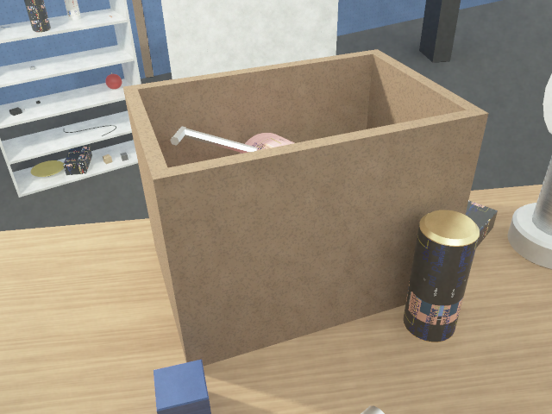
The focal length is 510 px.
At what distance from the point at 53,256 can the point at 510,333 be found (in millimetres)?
545

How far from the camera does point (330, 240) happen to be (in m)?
0.475

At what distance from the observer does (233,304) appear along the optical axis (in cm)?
47.5

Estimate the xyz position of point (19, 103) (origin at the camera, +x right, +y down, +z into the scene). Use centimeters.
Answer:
(-111.7, -44.8, 222.0)

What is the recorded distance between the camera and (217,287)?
457 millimetres

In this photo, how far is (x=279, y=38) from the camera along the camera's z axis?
7.763 ft

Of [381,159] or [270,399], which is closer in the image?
[381,159]

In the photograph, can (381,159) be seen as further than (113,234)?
No

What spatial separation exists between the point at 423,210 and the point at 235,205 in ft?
0.637

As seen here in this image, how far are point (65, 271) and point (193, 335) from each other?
0.238 m

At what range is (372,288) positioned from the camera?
0.534 metres

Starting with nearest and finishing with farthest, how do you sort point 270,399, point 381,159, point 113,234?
point 381,159 < point 270,399 < point 113,234

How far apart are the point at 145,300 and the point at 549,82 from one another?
0.511 meters

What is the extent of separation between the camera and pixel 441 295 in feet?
1.583

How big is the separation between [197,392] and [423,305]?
0.229m

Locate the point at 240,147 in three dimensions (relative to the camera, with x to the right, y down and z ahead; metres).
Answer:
(-0.038, -0.063, 0.537)

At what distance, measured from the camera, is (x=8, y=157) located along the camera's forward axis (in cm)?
215.9

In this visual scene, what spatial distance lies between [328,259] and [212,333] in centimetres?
13.1

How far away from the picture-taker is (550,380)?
484 millimetres

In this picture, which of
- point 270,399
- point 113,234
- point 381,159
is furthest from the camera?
point 113,234

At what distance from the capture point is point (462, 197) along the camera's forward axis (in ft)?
1.663

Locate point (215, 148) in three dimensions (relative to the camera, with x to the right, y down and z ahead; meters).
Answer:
(-0.071, -0.068, 0.594)
